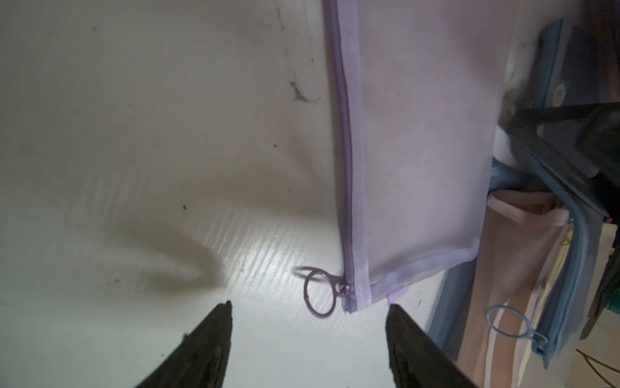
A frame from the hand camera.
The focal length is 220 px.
Teleop check — nudging the hand 5.3 cm forward, would it still be short of the purple pencil pouch?
Answer:
yes
If I want the jaws centered on the purple pencil pouch vertically in the wrist view, how far up or down do I go (centimetres)? Number only. Use signs: + is down.
Answer:
-10
Determine the left-right offset of the purple pencil pouch from the fingertips. (in centimetres) Number only. Count right as positive.
Answer:
6
